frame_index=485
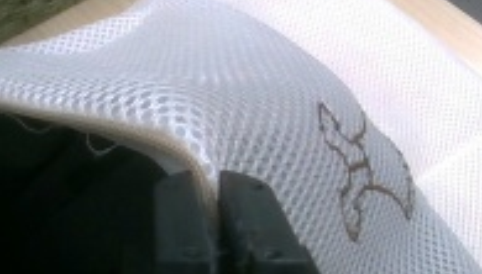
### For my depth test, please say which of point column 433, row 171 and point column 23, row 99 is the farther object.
Point column 433, row 171.

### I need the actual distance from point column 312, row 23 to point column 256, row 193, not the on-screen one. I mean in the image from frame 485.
12.0 in.

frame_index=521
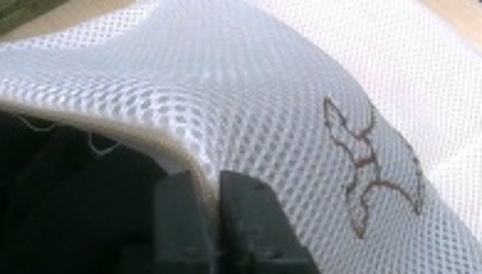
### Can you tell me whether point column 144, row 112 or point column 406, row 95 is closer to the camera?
Point column 144, row 112.

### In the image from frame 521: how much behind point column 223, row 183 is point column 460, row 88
9.4 in.

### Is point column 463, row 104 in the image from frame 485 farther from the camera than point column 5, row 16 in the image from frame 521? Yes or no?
Yes.

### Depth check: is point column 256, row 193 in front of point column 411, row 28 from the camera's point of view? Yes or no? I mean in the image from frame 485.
Yes.

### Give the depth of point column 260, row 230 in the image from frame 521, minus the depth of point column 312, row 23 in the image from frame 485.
-12.1 in.

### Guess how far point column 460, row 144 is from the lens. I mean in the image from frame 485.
14.4 in.

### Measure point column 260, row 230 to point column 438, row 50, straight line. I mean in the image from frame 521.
12.0 in.

